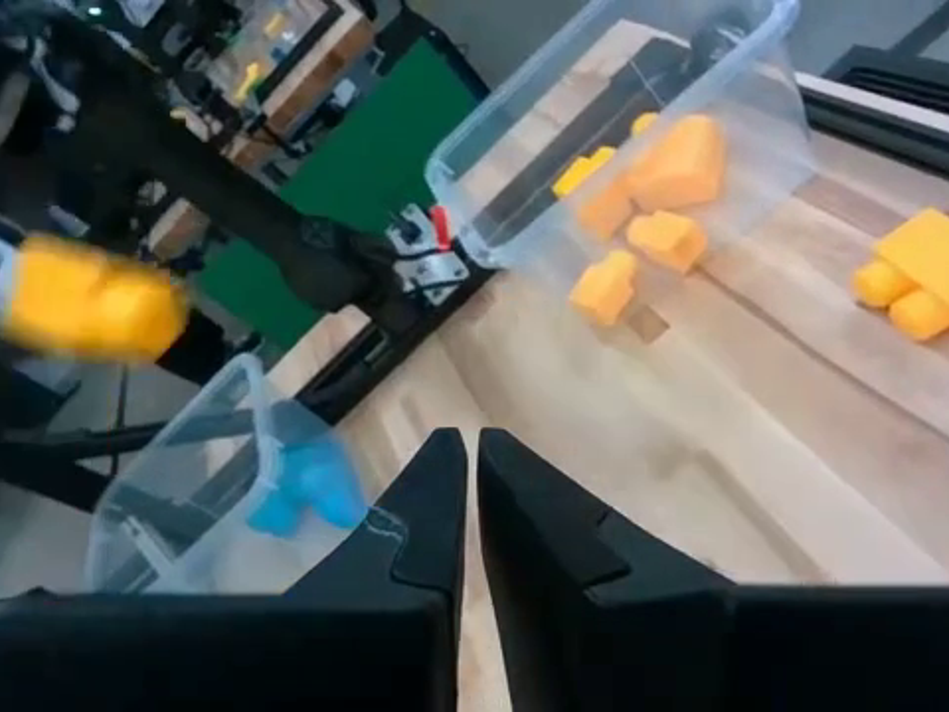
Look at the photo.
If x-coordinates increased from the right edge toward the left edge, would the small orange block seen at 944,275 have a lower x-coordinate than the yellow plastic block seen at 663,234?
Yes.

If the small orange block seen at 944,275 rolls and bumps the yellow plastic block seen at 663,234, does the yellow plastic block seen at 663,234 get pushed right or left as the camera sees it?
Left.

